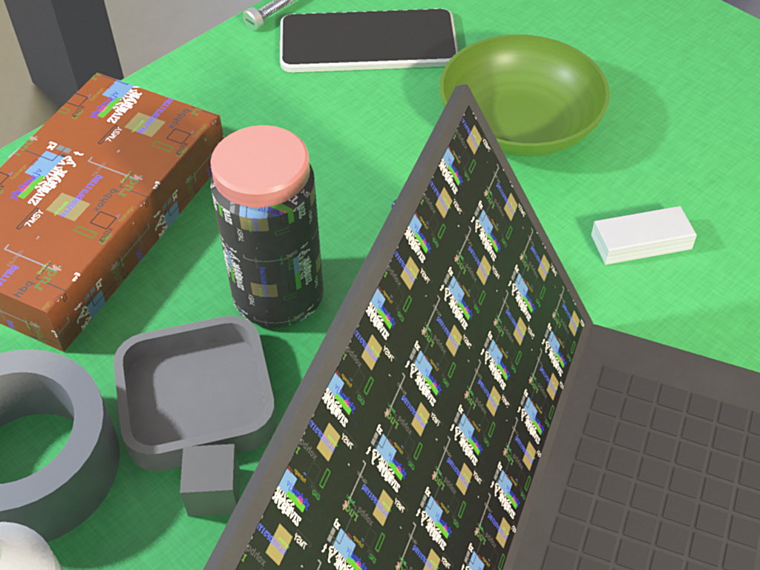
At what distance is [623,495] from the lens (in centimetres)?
60.7

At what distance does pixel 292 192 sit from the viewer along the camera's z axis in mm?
609

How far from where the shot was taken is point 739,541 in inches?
23.16

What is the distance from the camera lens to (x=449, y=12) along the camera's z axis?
90.9cm

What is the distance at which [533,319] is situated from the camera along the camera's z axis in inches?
24.39

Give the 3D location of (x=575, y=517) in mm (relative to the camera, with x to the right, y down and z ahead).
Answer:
(114, 136, 598)

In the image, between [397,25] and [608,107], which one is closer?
[608,107]

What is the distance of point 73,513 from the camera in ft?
1.971

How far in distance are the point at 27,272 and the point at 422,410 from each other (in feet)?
1.013

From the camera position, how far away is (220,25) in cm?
91.3

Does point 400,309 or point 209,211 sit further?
point 209,211

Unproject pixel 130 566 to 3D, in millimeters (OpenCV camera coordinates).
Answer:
(-145, 164, 595)

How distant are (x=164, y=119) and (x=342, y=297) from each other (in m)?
0.196

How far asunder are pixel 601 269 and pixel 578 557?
0.229 metres

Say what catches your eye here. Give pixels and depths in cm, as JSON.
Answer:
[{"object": "box", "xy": [94, 201], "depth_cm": 71.6}, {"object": "tray", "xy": [193, 390], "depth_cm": 66.7}]

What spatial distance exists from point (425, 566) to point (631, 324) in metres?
0.268

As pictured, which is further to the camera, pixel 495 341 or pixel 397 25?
pixel 397 25

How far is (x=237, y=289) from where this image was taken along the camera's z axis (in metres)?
0.678
